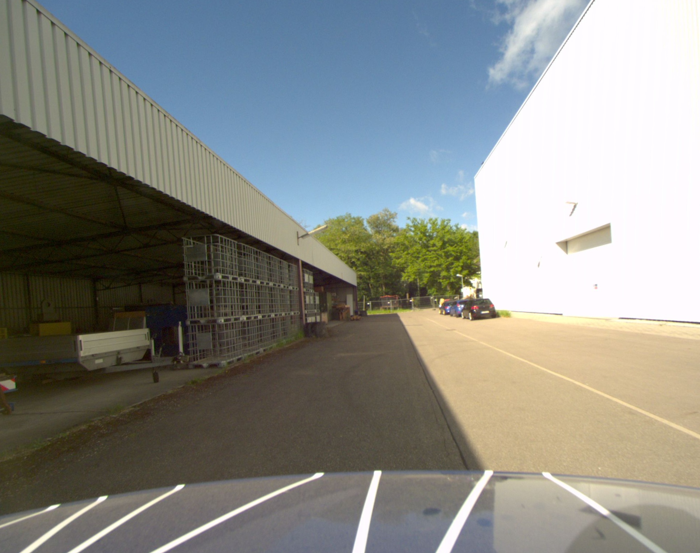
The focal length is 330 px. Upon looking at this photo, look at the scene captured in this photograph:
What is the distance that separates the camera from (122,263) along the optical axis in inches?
767

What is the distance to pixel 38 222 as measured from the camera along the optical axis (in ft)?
39.7

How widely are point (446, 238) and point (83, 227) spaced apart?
44944mm

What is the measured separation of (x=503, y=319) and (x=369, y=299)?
3398 centimetres

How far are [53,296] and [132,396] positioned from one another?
17.7 metres

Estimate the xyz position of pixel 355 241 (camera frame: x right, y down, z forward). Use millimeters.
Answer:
(1353, -5385, 53879)

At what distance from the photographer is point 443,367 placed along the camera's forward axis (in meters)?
7.87

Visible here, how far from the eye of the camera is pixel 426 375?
716cm

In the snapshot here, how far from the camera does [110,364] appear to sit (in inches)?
287

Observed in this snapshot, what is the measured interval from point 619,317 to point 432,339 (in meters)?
8.24

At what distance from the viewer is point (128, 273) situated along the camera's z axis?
2263 cm

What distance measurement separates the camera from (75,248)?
1559cm

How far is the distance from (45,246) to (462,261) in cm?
4585

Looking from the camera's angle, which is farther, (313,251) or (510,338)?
(313,251)

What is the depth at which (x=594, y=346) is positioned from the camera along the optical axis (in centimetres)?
886

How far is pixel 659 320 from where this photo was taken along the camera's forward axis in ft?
36.7

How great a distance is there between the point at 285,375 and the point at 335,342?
20.5 feet

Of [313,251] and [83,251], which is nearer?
[83,251]

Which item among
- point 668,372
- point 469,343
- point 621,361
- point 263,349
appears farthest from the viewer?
point 469,343

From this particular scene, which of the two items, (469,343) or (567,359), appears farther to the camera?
(469,343)

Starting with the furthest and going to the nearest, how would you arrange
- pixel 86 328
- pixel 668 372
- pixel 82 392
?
pixel 86 328 → pixel 82 392 → pixel 668 372

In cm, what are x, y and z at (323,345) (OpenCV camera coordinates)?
(-100, 290, 1354)

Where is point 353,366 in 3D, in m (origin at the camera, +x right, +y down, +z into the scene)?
(0.15, 2.44, 8.69)
